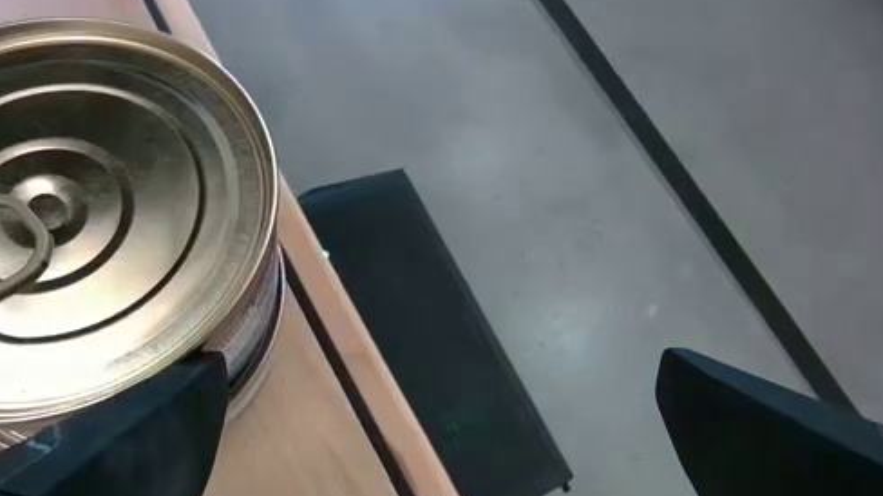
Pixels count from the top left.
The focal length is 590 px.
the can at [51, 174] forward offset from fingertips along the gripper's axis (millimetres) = 18
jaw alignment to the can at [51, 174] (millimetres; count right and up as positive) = (-79, 35)
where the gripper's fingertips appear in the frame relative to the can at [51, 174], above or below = below
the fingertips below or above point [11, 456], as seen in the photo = above
